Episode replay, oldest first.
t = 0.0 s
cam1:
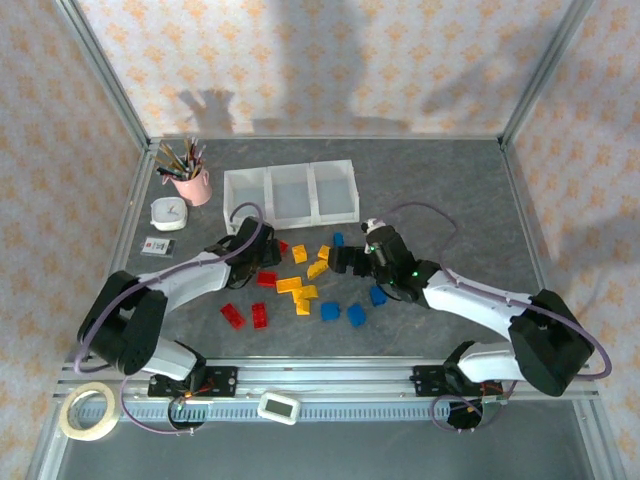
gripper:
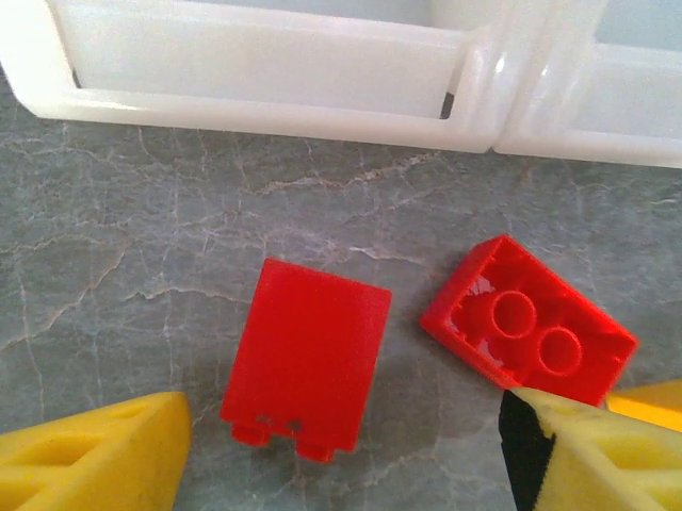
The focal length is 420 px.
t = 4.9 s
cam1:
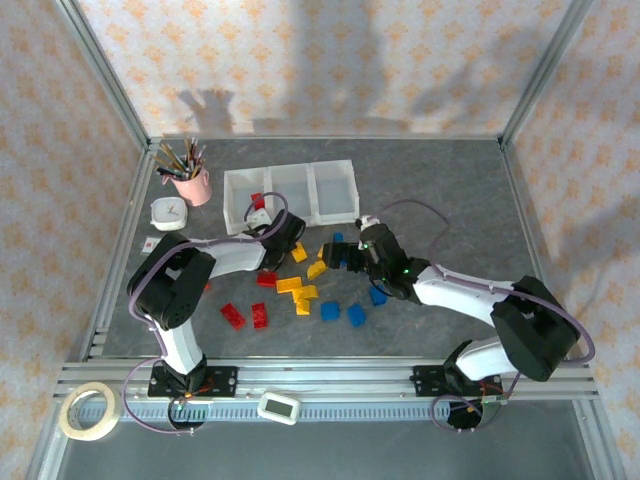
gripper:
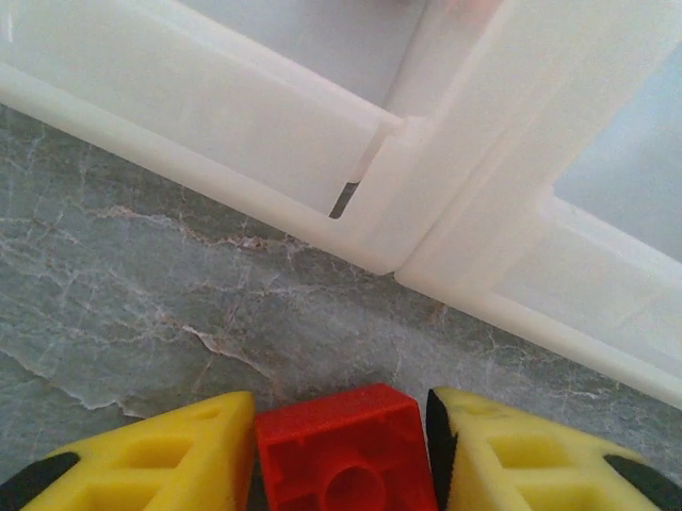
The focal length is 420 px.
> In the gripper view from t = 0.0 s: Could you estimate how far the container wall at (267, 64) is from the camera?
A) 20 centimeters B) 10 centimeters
B
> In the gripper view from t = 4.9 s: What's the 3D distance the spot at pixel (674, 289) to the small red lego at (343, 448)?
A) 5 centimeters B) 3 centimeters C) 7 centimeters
C
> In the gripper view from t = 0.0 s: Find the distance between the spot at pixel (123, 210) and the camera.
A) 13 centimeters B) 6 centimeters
A
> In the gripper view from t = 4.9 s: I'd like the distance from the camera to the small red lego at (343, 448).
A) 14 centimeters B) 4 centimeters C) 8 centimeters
C
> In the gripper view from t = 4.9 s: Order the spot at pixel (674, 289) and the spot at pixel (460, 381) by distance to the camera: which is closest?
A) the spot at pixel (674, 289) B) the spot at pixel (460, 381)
A
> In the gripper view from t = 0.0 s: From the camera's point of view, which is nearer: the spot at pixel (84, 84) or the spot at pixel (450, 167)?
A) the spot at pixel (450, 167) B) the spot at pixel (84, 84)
B
